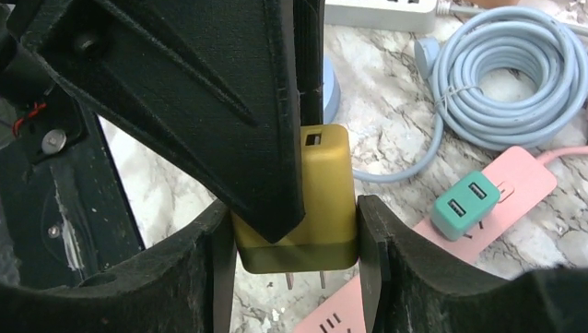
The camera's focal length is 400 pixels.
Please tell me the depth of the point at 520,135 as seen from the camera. 11.7 in.
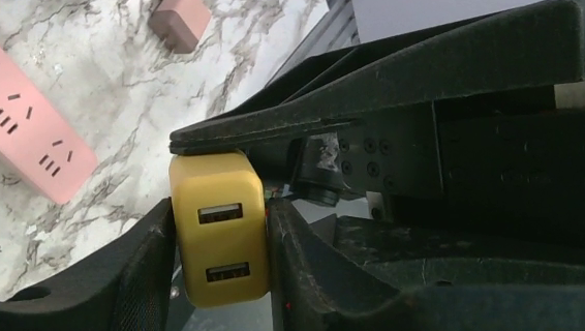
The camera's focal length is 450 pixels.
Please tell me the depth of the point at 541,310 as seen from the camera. 1.4 in.
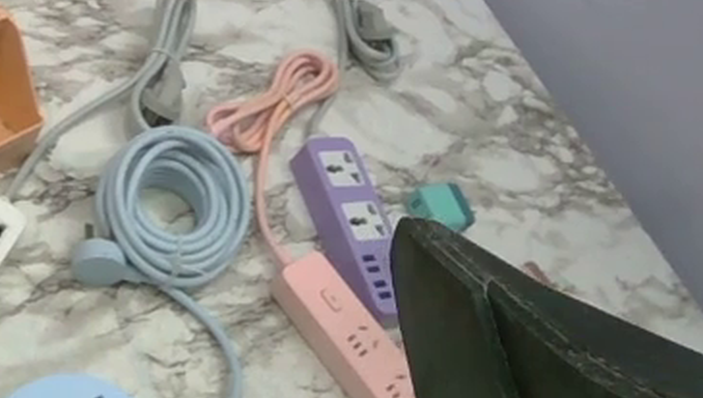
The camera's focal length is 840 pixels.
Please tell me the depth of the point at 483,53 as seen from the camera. 38.0 in.
